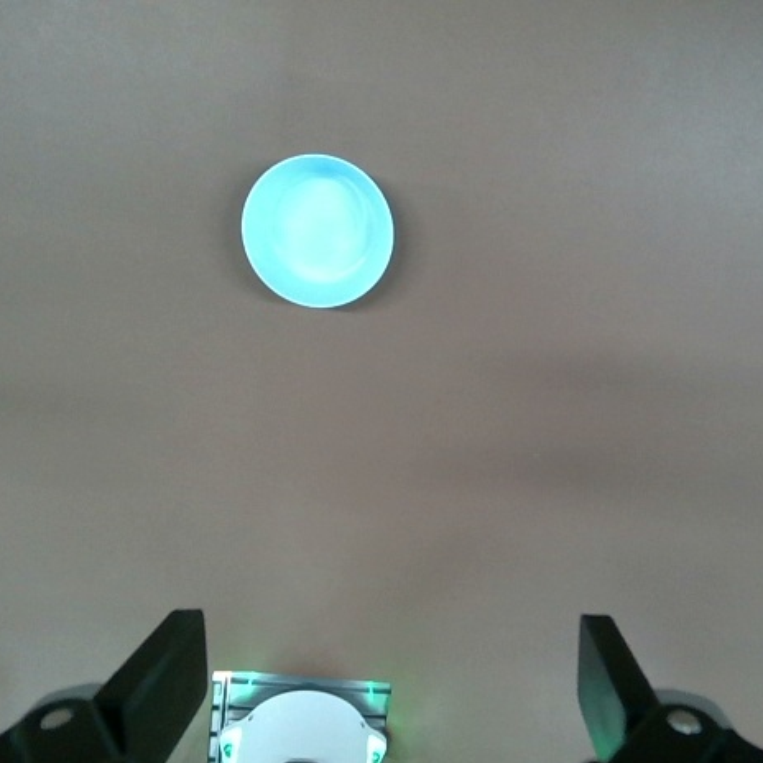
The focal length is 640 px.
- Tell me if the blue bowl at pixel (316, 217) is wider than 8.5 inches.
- nope
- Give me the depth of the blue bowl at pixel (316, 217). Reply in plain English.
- Looks like 21.4 inches.
